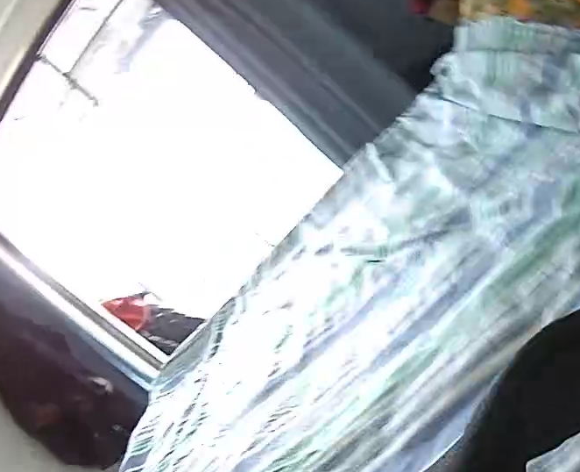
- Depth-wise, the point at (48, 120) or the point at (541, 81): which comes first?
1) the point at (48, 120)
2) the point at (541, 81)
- 2
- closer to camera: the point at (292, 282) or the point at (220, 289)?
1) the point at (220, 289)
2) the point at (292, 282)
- 2
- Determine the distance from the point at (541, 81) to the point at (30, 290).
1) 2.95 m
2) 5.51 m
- 1
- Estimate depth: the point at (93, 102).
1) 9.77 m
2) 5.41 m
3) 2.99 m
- 3
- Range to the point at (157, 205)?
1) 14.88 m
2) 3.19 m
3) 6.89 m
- 2
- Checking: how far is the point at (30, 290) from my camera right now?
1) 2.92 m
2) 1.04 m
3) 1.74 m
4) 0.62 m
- 1
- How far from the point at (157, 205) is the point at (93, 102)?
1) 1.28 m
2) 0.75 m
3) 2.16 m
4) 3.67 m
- 2
